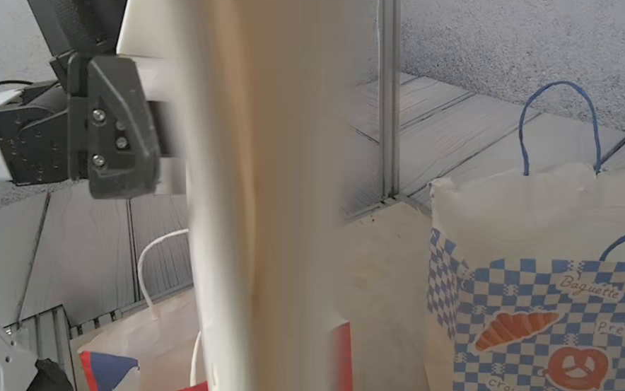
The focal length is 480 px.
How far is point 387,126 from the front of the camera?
0.979m

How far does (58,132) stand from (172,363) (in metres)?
0.184

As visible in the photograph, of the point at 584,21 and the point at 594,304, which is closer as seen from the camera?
the point at 594,304

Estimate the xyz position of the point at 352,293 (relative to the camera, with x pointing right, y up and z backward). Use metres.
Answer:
(0.055, -0.142, -0.780)

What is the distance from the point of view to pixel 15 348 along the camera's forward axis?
47.2 cm

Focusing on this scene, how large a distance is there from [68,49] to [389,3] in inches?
27.61

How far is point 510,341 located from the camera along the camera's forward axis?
0.473 metres

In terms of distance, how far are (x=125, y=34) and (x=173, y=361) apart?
0.236 metres

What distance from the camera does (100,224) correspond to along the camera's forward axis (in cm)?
76.4

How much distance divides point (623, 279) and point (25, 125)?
1.539ft

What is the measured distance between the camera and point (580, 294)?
43.8 centimetres

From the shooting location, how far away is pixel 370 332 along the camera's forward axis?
0.714 m

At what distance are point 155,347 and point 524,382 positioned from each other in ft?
1.131

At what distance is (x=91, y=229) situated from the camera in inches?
29.82

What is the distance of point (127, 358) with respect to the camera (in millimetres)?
369

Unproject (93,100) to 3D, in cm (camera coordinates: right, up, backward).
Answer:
(-11.2, 4.5, -22.6)

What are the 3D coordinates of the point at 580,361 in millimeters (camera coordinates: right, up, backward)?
(232, -135, -474)

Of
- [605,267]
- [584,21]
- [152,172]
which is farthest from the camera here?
[584,21]

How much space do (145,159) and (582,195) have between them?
1.679 ft

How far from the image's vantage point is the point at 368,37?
883 mm

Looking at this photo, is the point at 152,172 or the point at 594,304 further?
the point at 594,304

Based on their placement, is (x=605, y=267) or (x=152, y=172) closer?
(x=152, y=172)

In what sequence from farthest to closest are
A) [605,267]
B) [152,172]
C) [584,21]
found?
[584,21] > [605,267] > [152,172]
